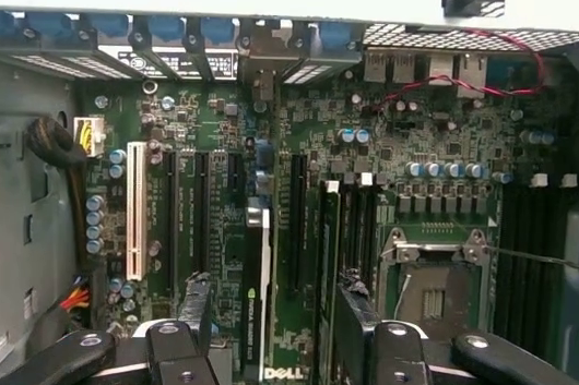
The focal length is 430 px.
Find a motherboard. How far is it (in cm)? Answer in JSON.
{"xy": [321, 182], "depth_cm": 27.8}
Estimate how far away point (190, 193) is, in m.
0.28
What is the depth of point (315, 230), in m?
0.28
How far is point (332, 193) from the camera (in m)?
0.26
